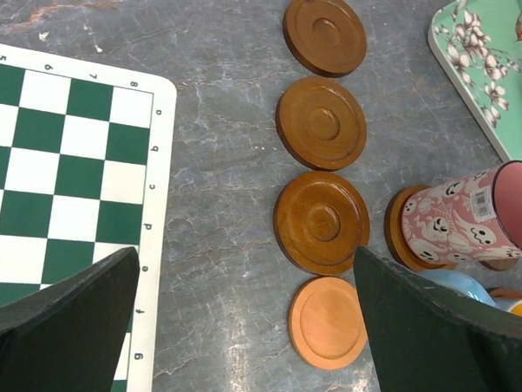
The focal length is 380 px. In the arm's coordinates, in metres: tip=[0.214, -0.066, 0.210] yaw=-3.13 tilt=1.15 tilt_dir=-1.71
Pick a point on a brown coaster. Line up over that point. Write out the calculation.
Brown coaster: at (319, 116)
Spot straight below the gripper: (174, 282)
Offset right in the image ≈ 0.151 m
Offset up in the image ≈ 0.184 m
Image right, in the arm's axes = (cos(yaw), sin(yaw)) = (cos(-3.13), sin(-3.13)) = (-1.000, -0.012)
Image up, in the arm's axes = (-sin(yaw), cos(yaw)) = (0.012, -1.000)
Move = offset right * image right + offset up * image up = 0.151 * (-1.000, -0.012) + 0.184 * (0.012, -1.000) = (-0.149, -0.186) m
New position = tip + move = (0.214, -0.066) + (-0.149, -0.186) = (0.065, -0.252) m
Length of the move = sqrt((-0.149)^2 + (-0.186)^2) = 0.238 m
Lined up already (within 0.02 m)? 0.238 >= 0.02, so no
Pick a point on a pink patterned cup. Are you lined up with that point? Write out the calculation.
Pink patterned cup: at (486, 217)
Spot straight below the gripper: (174, 282)
Offset right in the image ≈ 0.247 m
Offset up in the image ≈ 0.052 m
Image right, in the arm's axes = (cos(yaw), sin(yaw)) = (cos(-3.13), sin(-3.13)) = (-1.000, -0.012)
Image up, in the arm's axes = (-sin(yaw), cos(yaw)) = (0.012, -1.000)
Move = offset right * image right + offset up * image up = 0.247 * (-1.000, -0.012) + 0.052 * (0.012, -1.000) = (-0.246, -0.055) m
New position = tip + move = (0.214, -0.066) + (-0.246, -0.055) = (-0.032, -0.121) m
Length of the move = sqrt((-0.246)^2 + (-0.055)^2) = 0.252 m
Lined up (within 0.02 m)? 0.252 >= 0.02, so no
